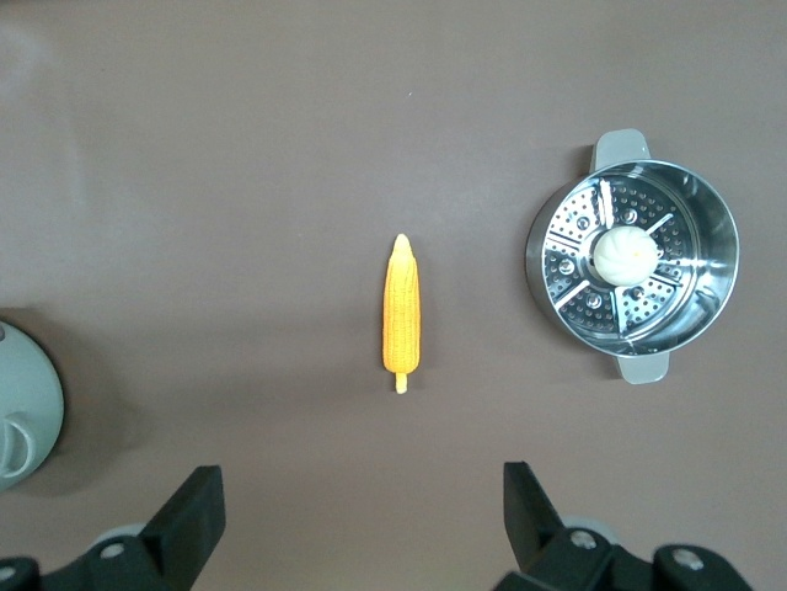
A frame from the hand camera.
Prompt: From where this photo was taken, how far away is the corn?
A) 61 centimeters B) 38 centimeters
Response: A

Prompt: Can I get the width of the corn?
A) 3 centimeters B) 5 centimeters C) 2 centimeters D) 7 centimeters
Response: B

